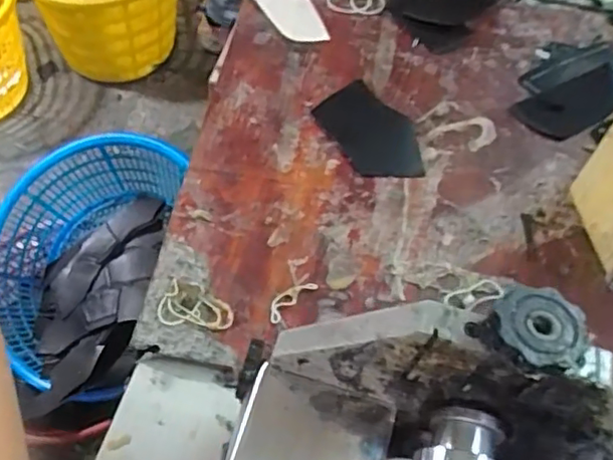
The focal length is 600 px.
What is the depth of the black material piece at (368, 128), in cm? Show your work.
Edges: (347, 84), (422, 176)
True span ~ 13.1 cm
Span in the image = sqrt((422 - 347)**2 + (176 - 84)**2) = 119 px
Distance from the camera = focal length * true span / span in the image = 600 * 13.1 / 119 = 66.1 cm
